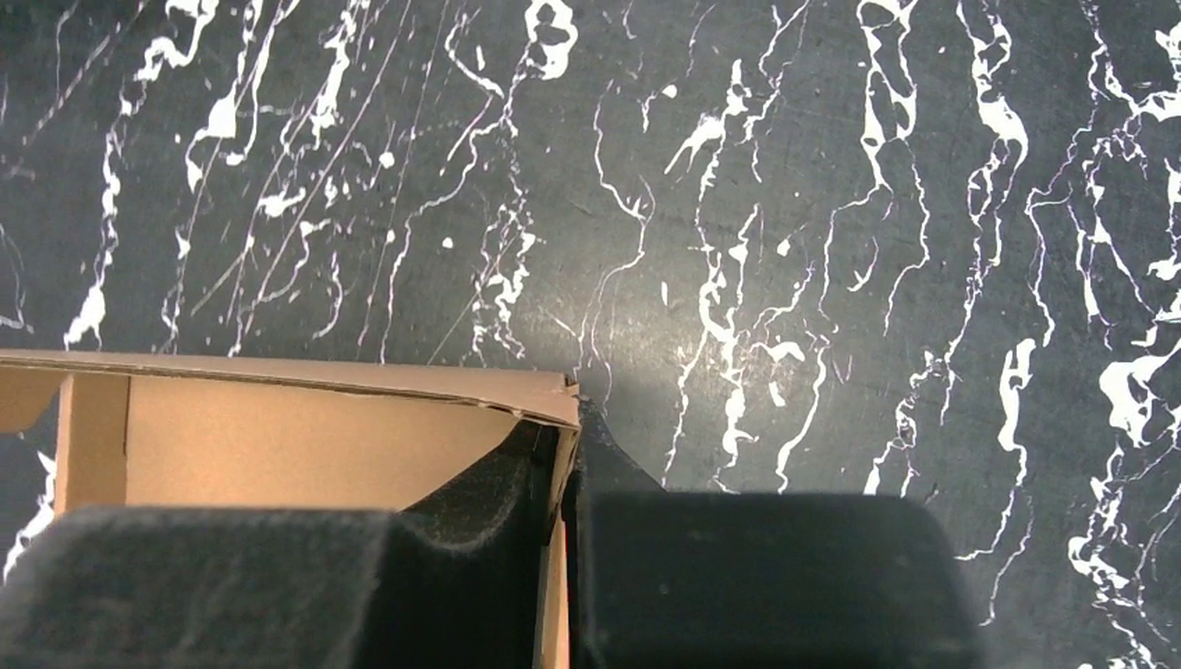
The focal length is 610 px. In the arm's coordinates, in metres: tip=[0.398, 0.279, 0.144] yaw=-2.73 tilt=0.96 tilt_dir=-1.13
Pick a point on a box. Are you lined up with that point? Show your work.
Box: pixel (190, 431)
Going straight down, the gripper lands at: (580, 403)
Offset right in the picture ≈ -0.169 m
Offset up in the picture ≈ -0.011 m
Picture right, in the arm's axes = (cos(yaw), sin(yaw)) = (cos(-2.73), sin(-2.73)) = (-0.916, -0.400)
Picture up, in the arm's axes = (-sin(yaw), cos(yaw)) = (0.400, -0.916)
Move = offset right × picture right + offset up × picture up = -0.169 × (-0.916, -0.400) + (-0.011) × (0.400, -0.916) = (0.150, 0.078) m
Target = tip + move = (0.398, 0.279) + (0.150, 0.078) = (0.548, 0.357) m
Length of the move = √(0.150² + 0.078²) = 0.169 m
Lined up (within 0.02 m)? 0.169 ≥ 0.02, so no
